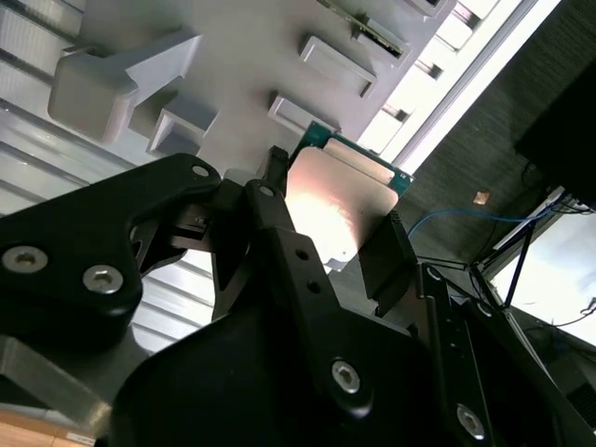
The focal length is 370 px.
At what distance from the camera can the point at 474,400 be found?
73mm

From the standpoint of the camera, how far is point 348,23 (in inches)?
10.02

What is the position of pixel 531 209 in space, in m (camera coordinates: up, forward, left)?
(0.043, 1.252, -0.803)

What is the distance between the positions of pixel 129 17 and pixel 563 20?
1179 mm

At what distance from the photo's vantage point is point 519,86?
3.546 ft

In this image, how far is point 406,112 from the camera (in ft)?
0.967

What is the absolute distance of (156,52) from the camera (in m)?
0.195

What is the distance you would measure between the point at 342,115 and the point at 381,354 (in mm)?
237

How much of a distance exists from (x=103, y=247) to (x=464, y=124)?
1.258m

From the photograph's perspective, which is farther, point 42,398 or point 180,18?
point 180,18

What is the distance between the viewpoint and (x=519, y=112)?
112.2 cm

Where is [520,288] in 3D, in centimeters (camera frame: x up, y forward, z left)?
(-24.4, 133.3, -81.4)

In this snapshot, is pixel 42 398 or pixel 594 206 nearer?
pixel 42 398

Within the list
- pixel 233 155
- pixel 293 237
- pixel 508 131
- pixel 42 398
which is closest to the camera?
pixel 42 398

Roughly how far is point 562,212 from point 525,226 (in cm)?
13.1

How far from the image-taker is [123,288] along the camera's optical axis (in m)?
0.064

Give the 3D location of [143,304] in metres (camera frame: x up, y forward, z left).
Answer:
(-0.094, 0.417, 0.174)

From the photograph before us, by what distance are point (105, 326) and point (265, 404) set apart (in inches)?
1.17

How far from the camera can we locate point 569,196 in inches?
38.76

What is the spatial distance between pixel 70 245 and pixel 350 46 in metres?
0.247

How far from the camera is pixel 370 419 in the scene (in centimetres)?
6.4

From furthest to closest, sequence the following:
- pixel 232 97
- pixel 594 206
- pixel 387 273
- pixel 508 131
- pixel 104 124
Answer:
pixel 508 131 > pixel 594 206 > pixel 232 97 > pixel 104 124 > pixel 387 273

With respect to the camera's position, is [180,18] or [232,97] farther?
[232,97]
